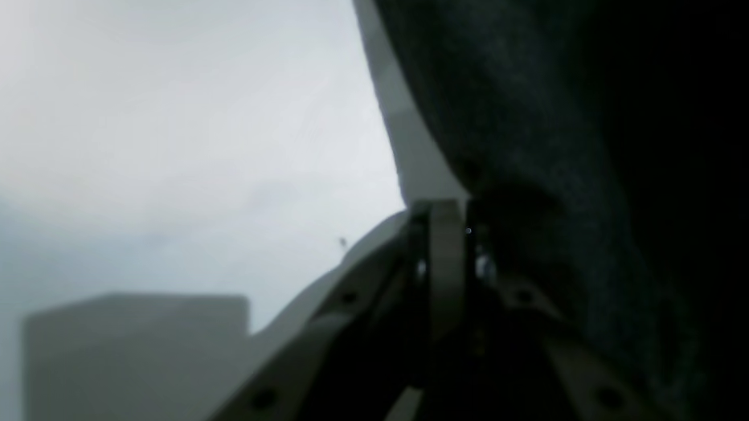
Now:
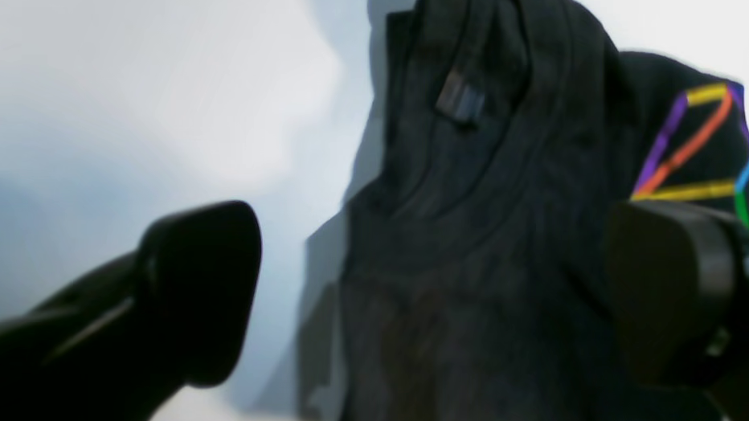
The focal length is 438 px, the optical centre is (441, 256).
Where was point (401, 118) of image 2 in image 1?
moved
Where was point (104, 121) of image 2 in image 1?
out of view
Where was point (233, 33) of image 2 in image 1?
out of view
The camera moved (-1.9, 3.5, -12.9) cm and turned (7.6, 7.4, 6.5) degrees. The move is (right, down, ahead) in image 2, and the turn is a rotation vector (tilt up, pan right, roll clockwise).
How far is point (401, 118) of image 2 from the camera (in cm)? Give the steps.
In image 1: it moved, so can't triangulate
Depth by eye ~ 19.7 cm
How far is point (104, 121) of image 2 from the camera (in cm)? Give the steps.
In image 1: out of view, so can't triangulate
Depth by eye ~ 16.5 cm
